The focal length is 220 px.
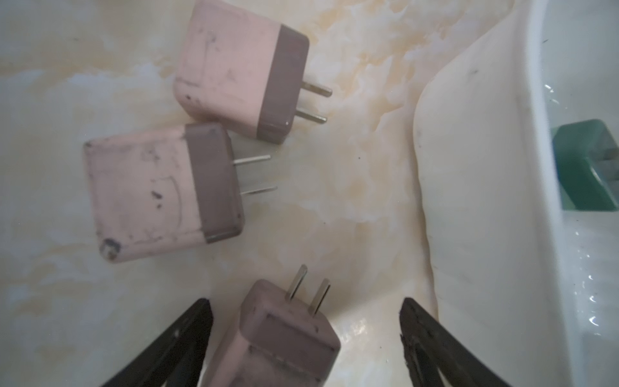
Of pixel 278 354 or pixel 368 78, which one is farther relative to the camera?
pixel 368 78

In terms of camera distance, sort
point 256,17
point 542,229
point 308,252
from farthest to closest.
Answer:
1. point 308,252
2. point 256,17
3. point 542,229

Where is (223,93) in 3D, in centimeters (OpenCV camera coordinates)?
(-3.0, -3.3, 7.9)

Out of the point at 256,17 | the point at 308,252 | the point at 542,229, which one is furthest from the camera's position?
the point at 308,252

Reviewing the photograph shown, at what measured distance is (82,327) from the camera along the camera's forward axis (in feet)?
0.280

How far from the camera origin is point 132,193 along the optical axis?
70 millimetres

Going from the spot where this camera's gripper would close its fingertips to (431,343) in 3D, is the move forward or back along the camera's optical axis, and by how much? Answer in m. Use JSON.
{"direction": "back", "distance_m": 0.023}

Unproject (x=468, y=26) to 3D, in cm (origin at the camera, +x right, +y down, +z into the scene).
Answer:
(11.0, -10.3, 14.7)

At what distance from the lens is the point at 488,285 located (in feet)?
0.281

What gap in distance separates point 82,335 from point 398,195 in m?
0.157

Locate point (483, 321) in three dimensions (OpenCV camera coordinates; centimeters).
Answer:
(7.4, 5.2, 9.1)

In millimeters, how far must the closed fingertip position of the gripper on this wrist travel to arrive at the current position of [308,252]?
26

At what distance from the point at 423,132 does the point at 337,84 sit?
0.052m

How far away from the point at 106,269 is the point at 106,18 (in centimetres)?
9.9

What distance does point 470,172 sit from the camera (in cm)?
8.7

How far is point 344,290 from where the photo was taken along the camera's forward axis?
11.6cm

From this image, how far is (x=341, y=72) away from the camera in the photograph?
4.72 inches

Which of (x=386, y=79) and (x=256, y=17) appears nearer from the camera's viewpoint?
(x=256, y=17)

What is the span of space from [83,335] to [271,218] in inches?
3.33

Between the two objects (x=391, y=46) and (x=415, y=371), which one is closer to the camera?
(x=415, y=371)

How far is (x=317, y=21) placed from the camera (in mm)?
117

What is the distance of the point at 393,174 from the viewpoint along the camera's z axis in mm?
126

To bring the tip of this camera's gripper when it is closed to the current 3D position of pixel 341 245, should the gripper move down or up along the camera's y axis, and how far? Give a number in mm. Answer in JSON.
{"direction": "up", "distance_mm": 22}

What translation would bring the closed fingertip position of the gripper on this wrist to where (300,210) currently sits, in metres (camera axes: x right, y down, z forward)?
(-0.003, -0.040, 0.015)

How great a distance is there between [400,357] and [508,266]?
82 mm

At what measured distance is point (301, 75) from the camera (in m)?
0.086

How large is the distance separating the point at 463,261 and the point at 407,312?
35 mm
